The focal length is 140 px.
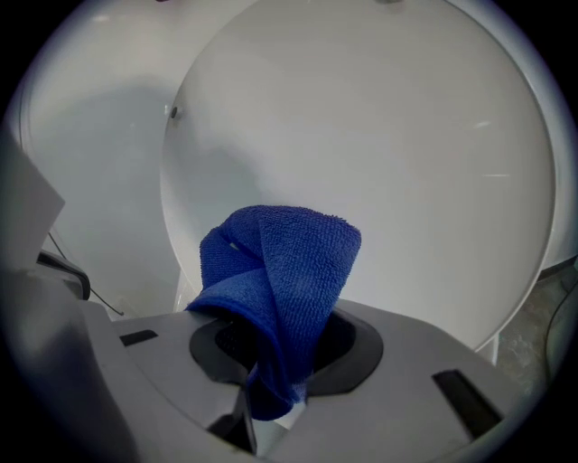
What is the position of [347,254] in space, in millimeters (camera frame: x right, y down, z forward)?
(34, 15, 77)

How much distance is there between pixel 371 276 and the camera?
116 mm

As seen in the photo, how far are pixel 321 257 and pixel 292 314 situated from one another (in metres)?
0.04

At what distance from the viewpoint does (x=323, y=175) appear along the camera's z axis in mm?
118

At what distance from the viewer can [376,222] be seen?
10.6cm

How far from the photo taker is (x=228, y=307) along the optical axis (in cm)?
6.6

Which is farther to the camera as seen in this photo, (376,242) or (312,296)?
(376,242)

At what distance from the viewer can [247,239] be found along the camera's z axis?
4.06 inches

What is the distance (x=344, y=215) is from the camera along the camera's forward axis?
0.388ft

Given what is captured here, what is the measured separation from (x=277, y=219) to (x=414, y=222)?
0.363 ft

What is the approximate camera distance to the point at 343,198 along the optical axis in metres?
0.12

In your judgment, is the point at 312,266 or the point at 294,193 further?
the point at 294,193

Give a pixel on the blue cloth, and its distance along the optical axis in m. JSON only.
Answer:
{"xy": [276, 270], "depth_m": 0.083}

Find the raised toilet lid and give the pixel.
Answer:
(387,136)

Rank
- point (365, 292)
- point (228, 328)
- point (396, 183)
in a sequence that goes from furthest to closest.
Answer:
point (365, 292) → point (396, 183) → point (228, 328)

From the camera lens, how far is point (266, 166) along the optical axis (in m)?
0.14

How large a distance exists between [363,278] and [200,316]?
137mm

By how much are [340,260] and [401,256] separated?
72 millimetres

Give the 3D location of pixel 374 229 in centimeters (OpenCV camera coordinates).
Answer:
(7.4, 0.0, 10.8)
